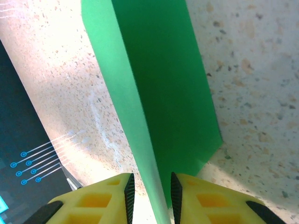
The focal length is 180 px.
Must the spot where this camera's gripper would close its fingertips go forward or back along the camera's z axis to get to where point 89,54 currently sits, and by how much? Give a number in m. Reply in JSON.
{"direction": "forward", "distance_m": 0.062}

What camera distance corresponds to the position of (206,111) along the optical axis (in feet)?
0.281

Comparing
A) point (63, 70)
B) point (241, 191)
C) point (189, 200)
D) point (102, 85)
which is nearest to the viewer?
point (189, 200)

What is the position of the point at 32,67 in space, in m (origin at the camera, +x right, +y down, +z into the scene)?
(-0.231, -0.091, 0.355)

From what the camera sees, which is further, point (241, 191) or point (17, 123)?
point (17, 123)

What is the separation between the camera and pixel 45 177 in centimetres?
66.7

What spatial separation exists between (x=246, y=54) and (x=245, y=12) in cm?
1.4

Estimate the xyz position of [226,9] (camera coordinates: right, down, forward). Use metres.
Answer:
(0.027, -0.037, 0.065)

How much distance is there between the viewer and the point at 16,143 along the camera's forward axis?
60.6 centimetres

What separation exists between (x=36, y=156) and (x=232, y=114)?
28.83 inches

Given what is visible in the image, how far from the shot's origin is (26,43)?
311 millimetres

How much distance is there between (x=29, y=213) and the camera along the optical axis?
2.121 ft

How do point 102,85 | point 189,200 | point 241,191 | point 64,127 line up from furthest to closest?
1. point 64,127
2. point 102,85
3. point 241,191
4. point 189,200

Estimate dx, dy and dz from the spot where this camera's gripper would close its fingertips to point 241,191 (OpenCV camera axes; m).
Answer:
(0.046, 0.006, 0.001)

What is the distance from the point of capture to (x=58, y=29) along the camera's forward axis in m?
0.183

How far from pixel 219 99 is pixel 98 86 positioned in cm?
11.8

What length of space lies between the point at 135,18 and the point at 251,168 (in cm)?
8.2

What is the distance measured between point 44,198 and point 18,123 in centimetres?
29.2

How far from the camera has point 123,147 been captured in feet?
0.601

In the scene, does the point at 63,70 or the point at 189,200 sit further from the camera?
the point at 63,70

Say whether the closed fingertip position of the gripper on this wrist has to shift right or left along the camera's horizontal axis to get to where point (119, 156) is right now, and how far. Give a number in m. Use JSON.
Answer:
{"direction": "left", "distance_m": 0.035}

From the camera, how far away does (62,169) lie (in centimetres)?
69.6

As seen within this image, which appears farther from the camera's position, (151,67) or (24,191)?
(24,191)

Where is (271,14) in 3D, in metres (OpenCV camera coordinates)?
(0.038, -0.031, 0.056)

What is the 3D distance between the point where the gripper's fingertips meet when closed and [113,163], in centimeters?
14.2

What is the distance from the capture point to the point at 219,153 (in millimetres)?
94

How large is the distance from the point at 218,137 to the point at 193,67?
36mm
